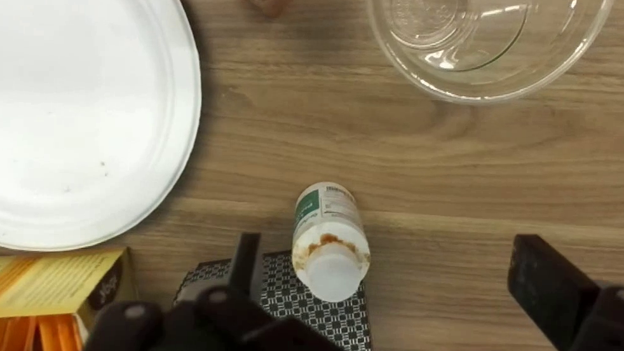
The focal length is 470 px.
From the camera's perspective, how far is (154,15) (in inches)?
10.60

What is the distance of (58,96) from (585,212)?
358 millimetres

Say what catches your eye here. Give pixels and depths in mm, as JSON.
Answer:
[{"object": "yellow box", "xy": [19, 278], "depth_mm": 287}]

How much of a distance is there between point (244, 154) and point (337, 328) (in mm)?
125

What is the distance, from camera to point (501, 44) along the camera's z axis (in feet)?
0.96

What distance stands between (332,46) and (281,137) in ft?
0.22

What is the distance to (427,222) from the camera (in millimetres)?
323

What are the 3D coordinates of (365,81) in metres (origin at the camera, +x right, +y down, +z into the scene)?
(0.033, -0.060, 0.297)

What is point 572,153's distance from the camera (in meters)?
0.31

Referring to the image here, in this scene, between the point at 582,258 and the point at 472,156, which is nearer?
the point at 472,156

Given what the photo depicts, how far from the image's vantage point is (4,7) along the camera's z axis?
28.0 cm

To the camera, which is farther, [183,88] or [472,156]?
[472,156]

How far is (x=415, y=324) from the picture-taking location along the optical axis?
0.35 meters

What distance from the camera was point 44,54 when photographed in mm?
288

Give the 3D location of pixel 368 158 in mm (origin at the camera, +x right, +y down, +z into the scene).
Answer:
(37, -11, 310)

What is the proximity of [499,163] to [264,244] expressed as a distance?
6.62 inches

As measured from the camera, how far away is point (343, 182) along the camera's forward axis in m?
0.32

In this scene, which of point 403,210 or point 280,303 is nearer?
point 280,303
